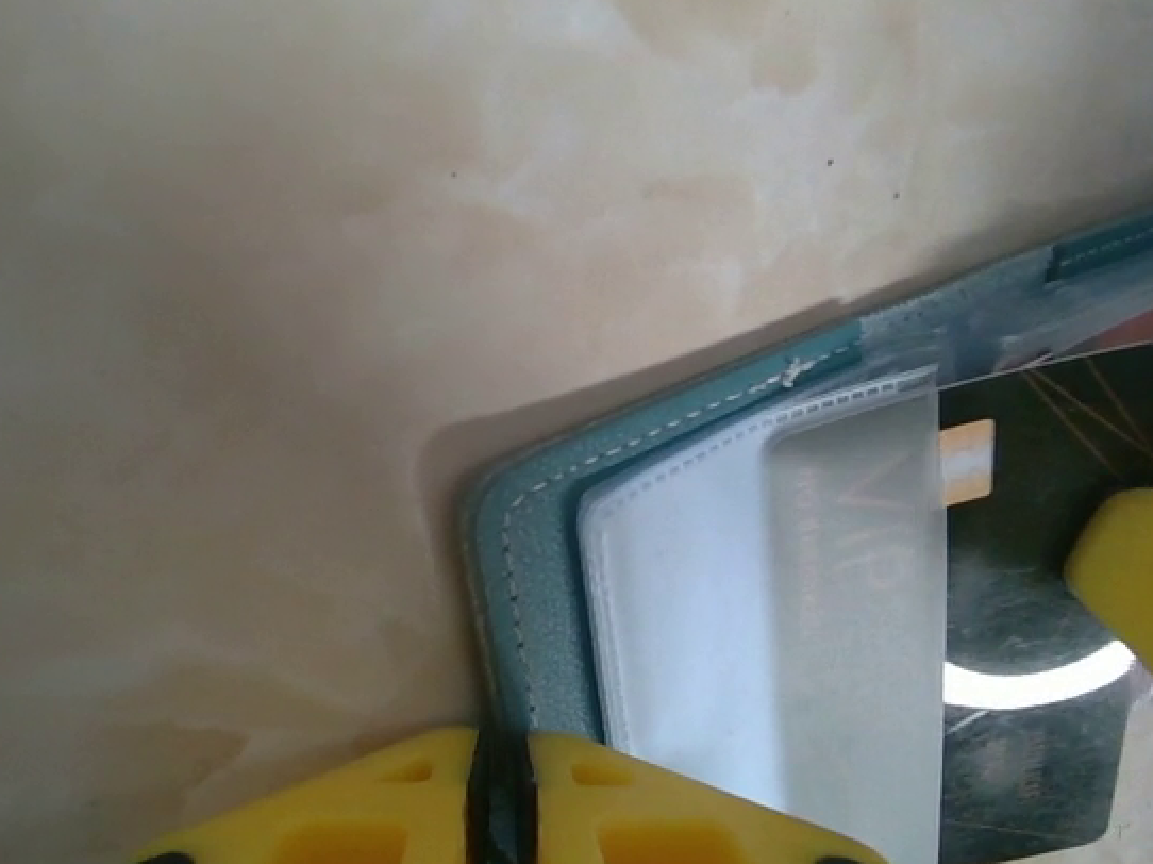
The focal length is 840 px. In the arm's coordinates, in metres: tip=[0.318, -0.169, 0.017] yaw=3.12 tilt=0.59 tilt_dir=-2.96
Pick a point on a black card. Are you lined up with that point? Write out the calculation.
Black card: pixel (1039, 679)
Going straight down, the gripper lands at: (501, 765)
Gap right in the image ≈ 0.083 m
Gap up in the image ≈ -0.007 m, ignoring height (the point only appears above the landing spot because of the viewpoint)
Image right, in the arm's axes = (cos(yaw), sin(yaw)) = (cos(3.12), sin(3.12)) = (-1.000, 0.022)
Image up, in the arm's axes = (-sin(yaw), cos(yaw)) = (-0.022, -1.000)
Move = gap right · image right + gap up · image up = 0.083 · (-1.000, 0.022) + (-0.007) · (-0.022, -1.000) = (-0.083, 0.009) m
Goal = tip + move = (0.318, -0.169) + (-0.083, 0.009) = (0.235, -0.160) m
Length of the move = √((-0.083)² + 0.009²) = 0.083 m
Lined up (within 0.02 m)? 0.083 ≥ 0.02, so no
